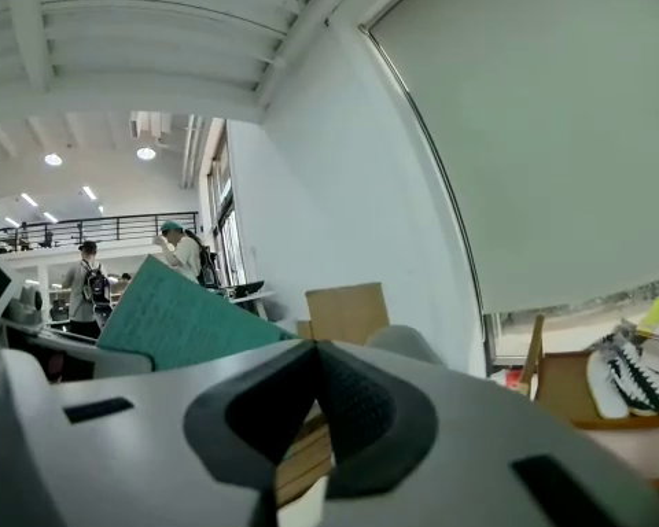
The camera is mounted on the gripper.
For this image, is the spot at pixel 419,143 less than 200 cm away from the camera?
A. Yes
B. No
A.
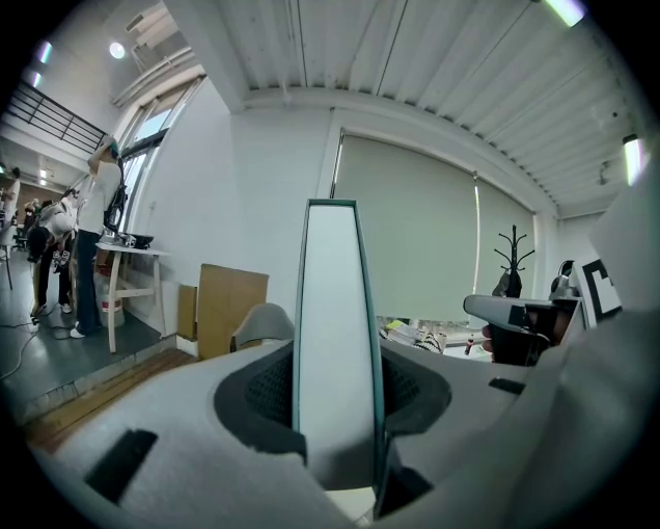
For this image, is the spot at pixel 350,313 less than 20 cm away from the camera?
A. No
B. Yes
B.
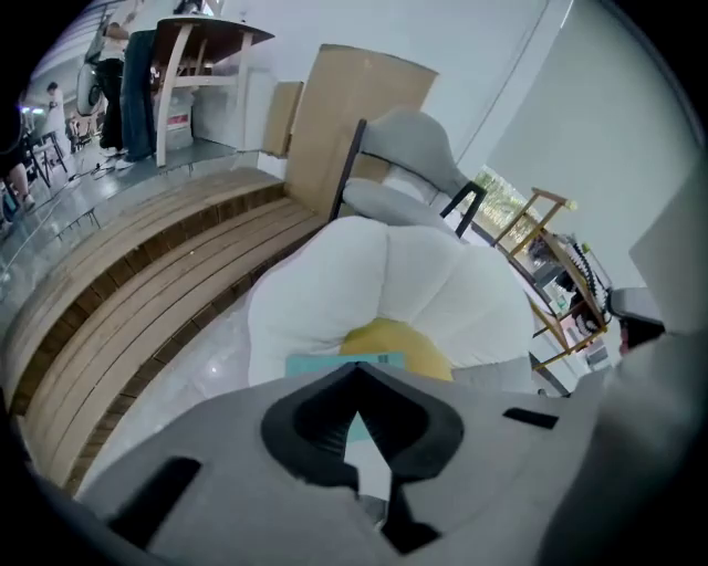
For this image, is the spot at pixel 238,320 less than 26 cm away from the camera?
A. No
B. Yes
A.
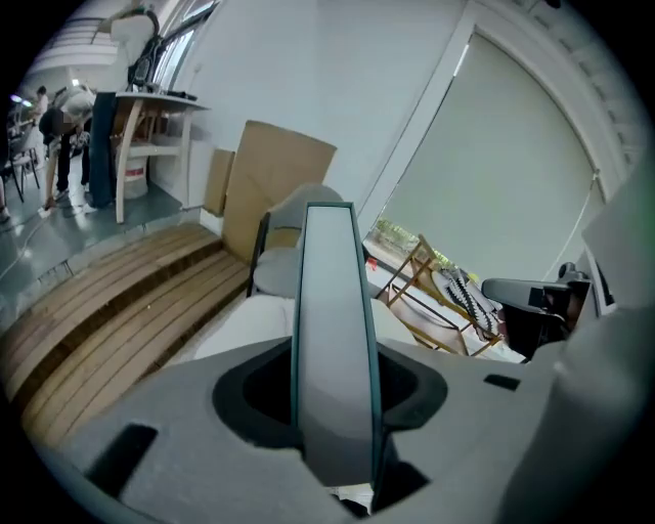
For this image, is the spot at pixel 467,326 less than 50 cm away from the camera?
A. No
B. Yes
A.
